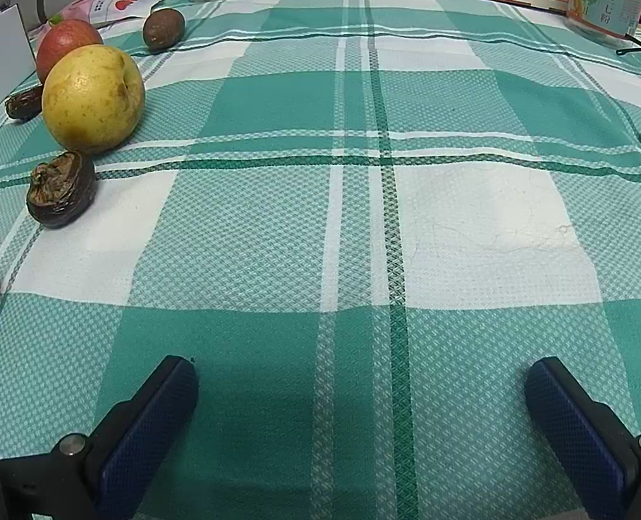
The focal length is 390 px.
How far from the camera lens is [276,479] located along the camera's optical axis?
3.65 inches

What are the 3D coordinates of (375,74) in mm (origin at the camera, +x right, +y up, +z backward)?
(33, 118, -226)

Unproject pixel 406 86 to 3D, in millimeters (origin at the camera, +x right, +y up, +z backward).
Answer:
(51, 105, -214)

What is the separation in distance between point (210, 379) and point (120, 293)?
54mm

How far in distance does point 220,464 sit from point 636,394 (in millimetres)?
132

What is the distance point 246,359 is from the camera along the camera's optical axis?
11.6 centimetres

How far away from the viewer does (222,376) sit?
0.370ft

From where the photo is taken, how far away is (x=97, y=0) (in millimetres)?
401

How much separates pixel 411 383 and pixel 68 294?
0.135 meters

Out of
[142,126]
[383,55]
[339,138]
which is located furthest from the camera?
[383,55]

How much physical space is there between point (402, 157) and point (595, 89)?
187 mm

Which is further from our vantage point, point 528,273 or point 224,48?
point 224,48

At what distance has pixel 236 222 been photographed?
153 mm

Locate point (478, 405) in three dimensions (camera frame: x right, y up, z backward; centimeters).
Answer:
(4.5, -4.3, -10.0)

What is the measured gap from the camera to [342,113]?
198mm

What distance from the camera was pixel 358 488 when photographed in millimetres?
90

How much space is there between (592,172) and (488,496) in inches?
6.39

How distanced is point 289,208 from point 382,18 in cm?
26.0

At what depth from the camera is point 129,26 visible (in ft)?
1.258

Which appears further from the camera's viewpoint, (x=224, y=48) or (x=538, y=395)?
(x=224, y=48)

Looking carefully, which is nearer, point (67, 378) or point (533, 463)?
point (533, 463)

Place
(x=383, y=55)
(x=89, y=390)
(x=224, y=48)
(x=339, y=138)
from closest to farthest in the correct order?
(x=89, y=390), (x=339, y=138), (x=383, y=55), (x=224, y=48)

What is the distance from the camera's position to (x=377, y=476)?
91 mm
